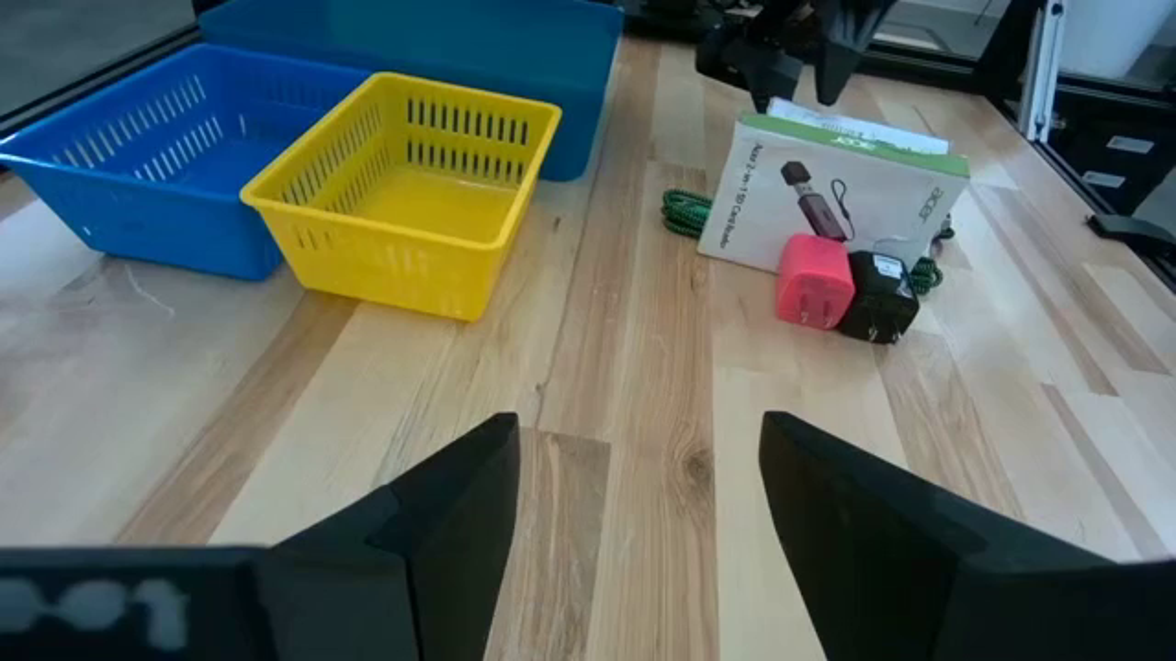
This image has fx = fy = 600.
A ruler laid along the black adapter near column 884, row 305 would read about five centimetres.
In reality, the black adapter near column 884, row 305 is three centimetres wide.
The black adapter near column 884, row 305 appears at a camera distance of thirty centimetres.
